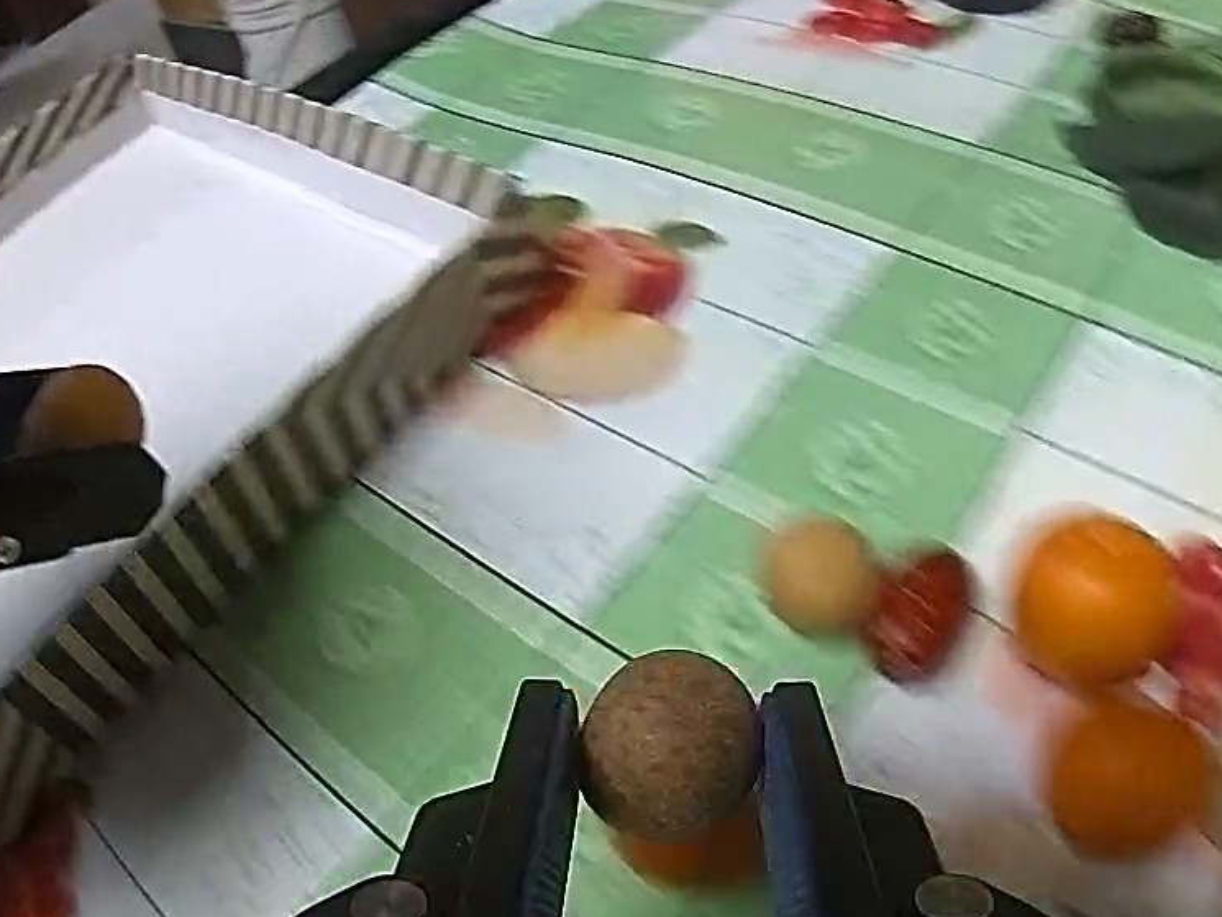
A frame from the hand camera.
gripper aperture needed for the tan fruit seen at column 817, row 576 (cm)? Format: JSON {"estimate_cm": 2.4}
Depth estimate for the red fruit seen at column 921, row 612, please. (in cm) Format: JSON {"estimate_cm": 18.4}
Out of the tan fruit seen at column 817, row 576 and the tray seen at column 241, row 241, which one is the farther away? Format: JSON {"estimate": "tray"}
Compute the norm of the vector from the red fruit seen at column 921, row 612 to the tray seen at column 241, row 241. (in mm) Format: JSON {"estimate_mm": 245}
